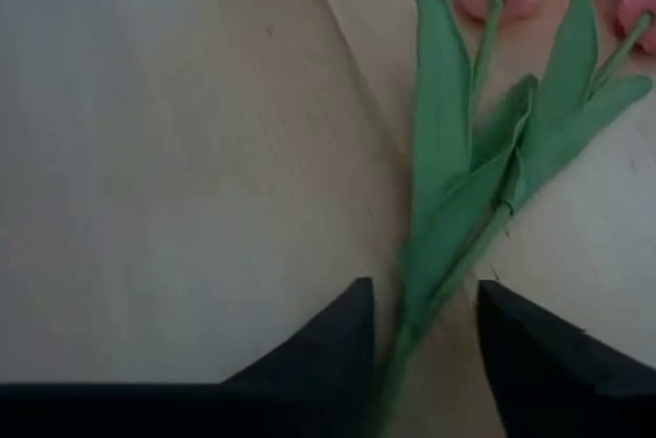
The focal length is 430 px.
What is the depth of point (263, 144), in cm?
12.1
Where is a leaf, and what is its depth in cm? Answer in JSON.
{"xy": [442, 149], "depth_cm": 12.4}
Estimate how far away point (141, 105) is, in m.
0.117
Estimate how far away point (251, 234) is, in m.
0.111
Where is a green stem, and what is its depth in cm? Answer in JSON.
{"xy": [613, 64], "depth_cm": 15.9}
